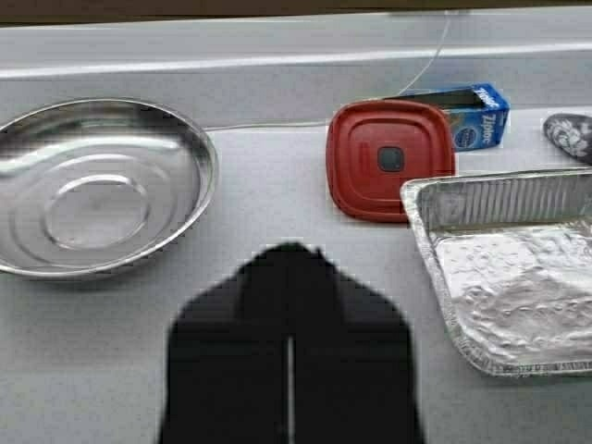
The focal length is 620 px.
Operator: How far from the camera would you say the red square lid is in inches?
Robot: roughly 26.3 inches
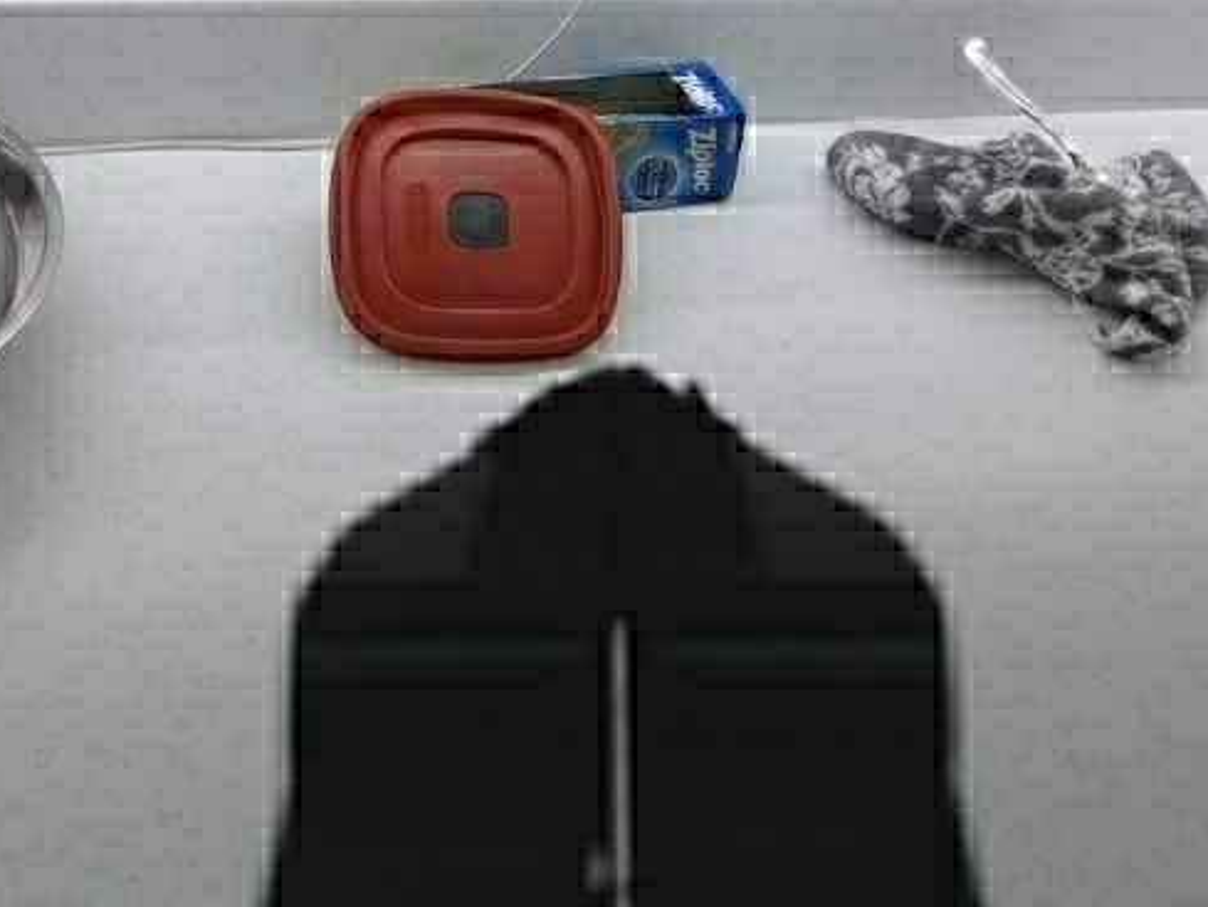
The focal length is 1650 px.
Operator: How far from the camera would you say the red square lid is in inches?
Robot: roughly 31.2 inches
